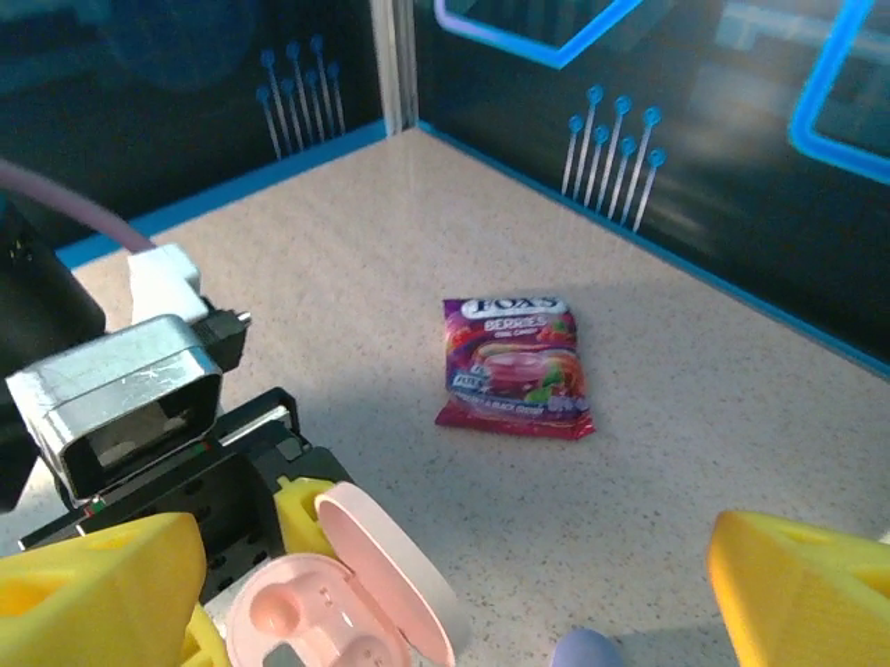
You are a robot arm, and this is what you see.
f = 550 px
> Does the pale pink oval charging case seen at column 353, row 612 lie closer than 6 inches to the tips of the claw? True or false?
true
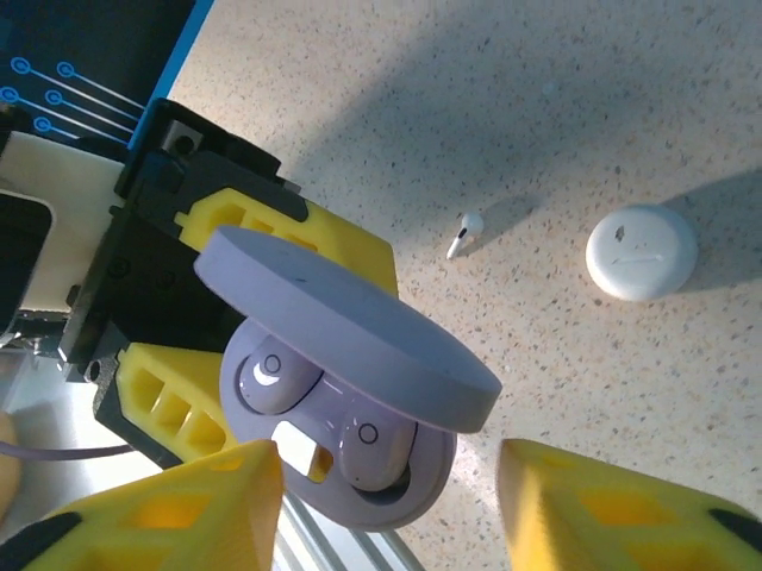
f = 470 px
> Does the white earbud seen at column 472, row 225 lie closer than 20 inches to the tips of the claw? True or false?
true
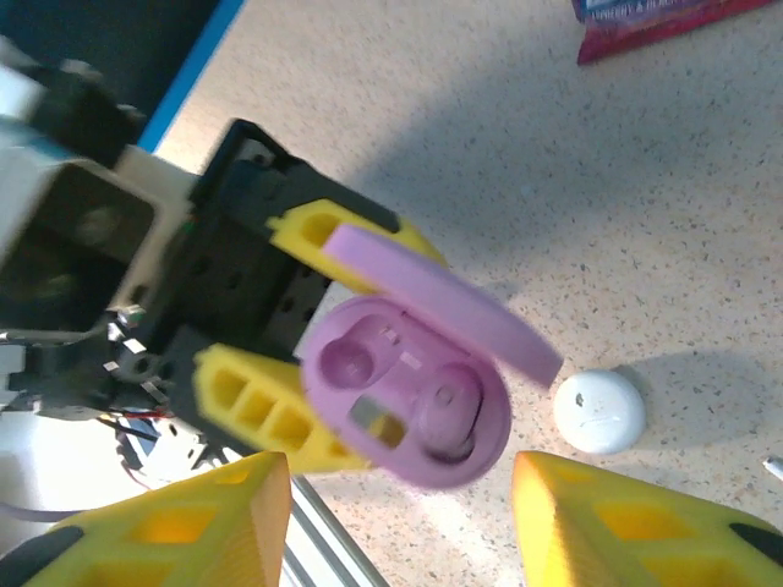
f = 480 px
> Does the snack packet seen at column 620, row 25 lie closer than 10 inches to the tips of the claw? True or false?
false
